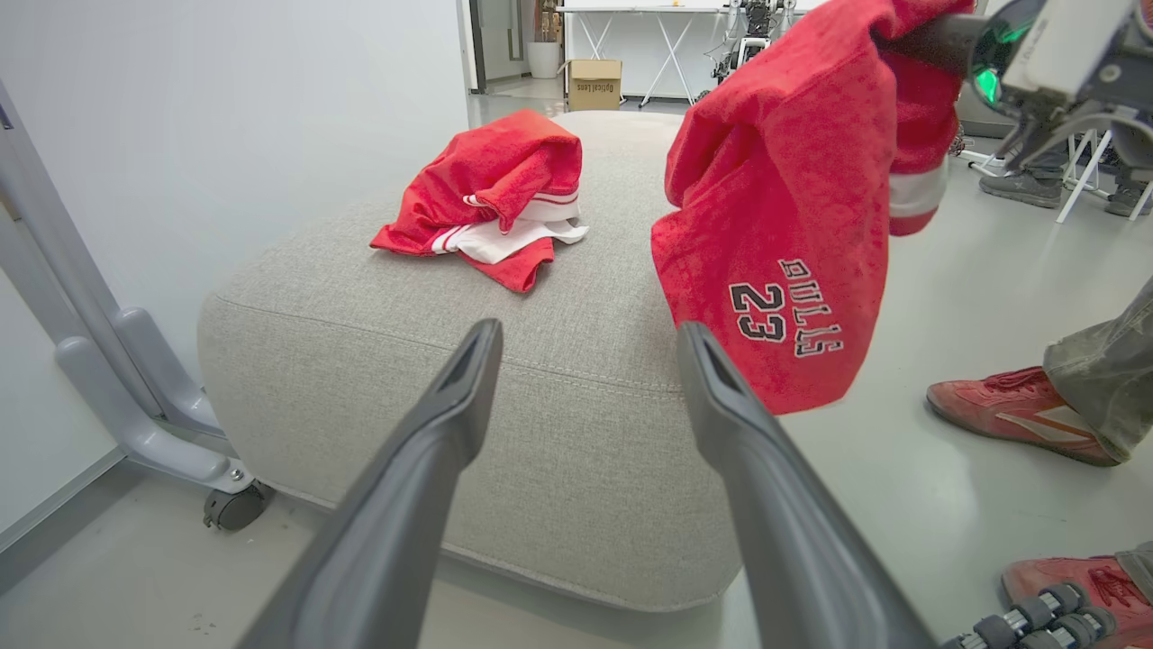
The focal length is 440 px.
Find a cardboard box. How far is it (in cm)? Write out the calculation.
Pixel: (594, 82)
Edge pixels: (568, 85), (621, 85)
Size in pixels = 621 − 568 = 53 px
True size ≈ 37.6 cm
Distance from the camera = focal length × true size ÷ size in pixels = 440 × 37.6 ÷ 53 = 312.2 cm
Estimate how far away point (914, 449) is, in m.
0.661
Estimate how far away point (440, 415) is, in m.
0.074
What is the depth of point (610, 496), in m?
0.309
